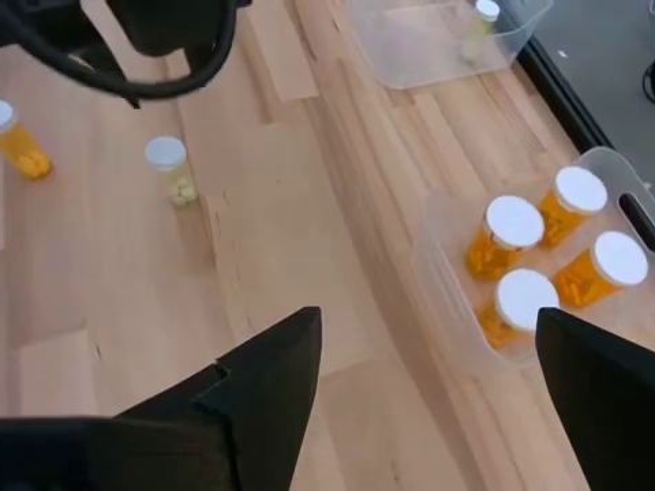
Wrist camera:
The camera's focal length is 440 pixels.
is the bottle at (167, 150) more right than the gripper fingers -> no
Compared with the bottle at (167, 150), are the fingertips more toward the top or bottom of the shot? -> bottom
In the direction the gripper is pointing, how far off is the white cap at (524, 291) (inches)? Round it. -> 7 in
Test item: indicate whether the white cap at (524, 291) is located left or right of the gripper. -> right
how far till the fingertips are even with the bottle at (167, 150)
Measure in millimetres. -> 227 mm
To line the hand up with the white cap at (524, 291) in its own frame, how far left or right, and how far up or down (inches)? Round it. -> 3 in right, 3 in down
